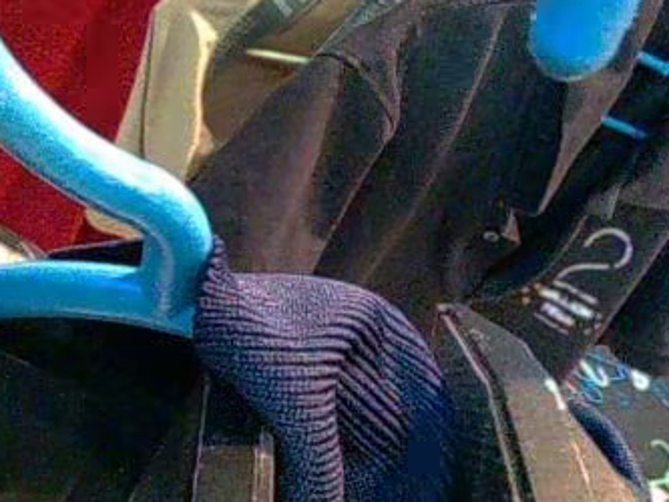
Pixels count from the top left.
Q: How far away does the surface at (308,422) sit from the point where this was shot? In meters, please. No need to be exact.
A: Roughly 0.08 m.
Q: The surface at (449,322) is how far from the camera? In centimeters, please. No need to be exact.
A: Roughly 10 cm.
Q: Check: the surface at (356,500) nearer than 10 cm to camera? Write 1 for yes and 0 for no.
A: 1
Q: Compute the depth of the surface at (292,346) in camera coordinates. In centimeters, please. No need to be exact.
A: Roughly 8 cm.
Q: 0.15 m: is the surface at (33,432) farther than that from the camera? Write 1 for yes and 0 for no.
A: 0
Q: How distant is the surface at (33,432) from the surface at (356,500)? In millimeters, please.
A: Roughly 44 mm.
